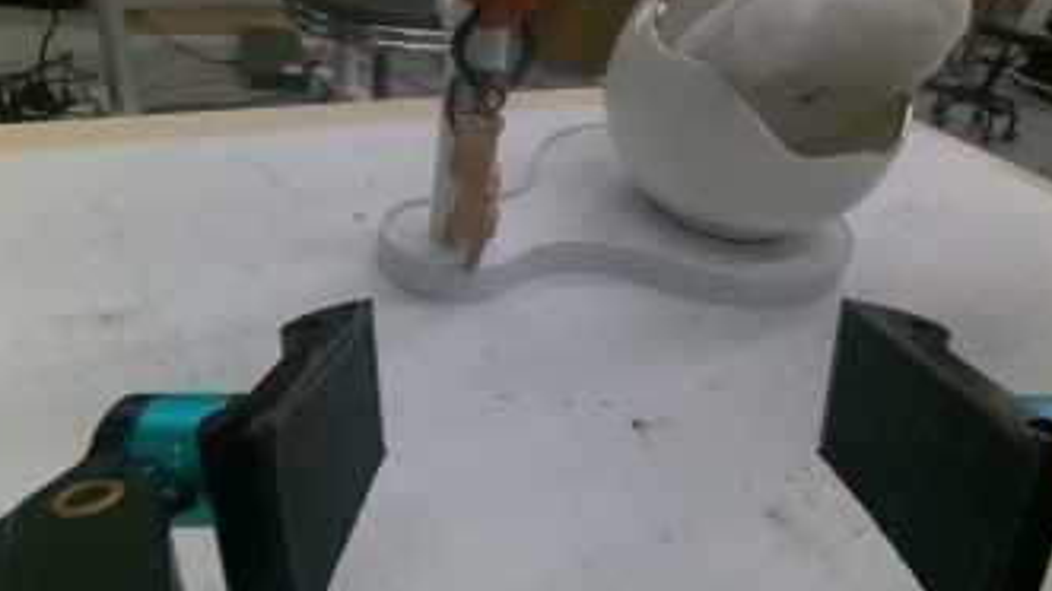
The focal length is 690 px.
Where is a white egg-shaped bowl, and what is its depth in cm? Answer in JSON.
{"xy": [748, 189], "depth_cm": 28.5}
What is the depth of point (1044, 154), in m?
2.934
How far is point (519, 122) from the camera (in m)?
0.427
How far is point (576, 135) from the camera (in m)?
0.399
